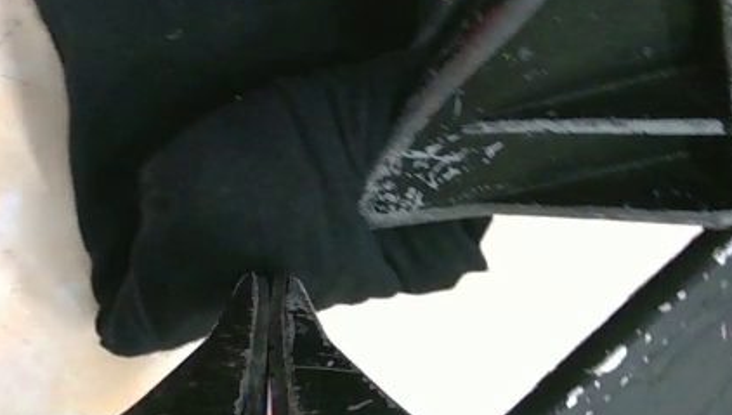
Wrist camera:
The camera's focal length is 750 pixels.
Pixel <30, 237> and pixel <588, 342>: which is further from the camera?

Pixel <588, 342>

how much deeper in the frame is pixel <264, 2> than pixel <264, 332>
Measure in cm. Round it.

5 centimetres

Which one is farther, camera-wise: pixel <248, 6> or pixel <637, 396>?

Pixel <637, 396>

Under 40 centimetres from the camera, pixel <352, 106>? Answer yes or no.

Yes

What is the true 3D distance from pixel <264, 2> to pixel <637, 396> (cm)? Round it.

18 centimetres

